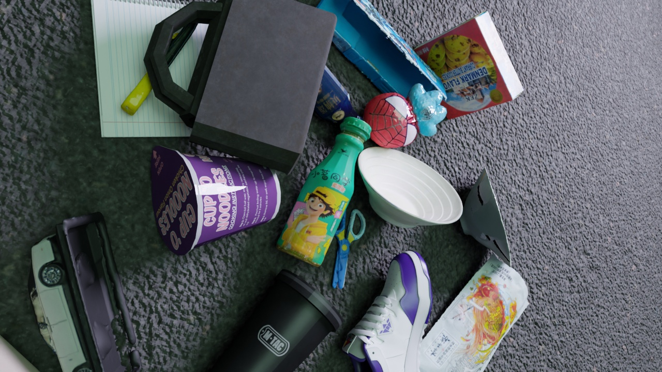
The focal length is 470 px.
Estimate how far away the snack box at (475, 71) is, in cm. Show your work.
Edge pixels: (453, 28), (490, 107)
Real span ≈ 14.7 cm
Span in pixels = √((490 − 453)² + (107 − 28)²) = 87 px
Distance from the camera = focal length × real span ÷ span in pixels = 470 × 14.7 ÷ 87 = 79.4 cm
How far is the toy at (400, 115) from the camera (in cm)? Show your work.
Edge pixels: (363, 119), (446, 95)
Real span ≈ 13.5 cm
Span in pixels = √((446 − 363)² + (119 − 95)²) = 86 px
Distance from the camera = focal length × real span ÷ span in pixels = 470 × 13.5 ÷ 86 = 73.8 cm
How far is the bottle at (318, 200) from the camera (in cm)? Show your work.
Edge pixels: (361, 119), (297, 257)
Real span ≈ 21.2 cm
Span in pixels = √((361 − 297)² + (257 − 119)²) = 152 px
Distance from the camera = focal length × real span ÷ span in pixels = 470 × 21.2 ÷ 152 = 65.6 cm
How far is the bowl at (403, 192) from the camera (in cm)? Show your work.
Edge pixels: (357, 161), (462, 213)
Real span ≈ 18.0 cm
Span in pixels = √((462 − 357)² + (213 − 161)²) = 117 px
Distance from the camera = focal length × real span ÷ span in pixels = 470 × 18.0 ÷ 117 = 72.3 cm
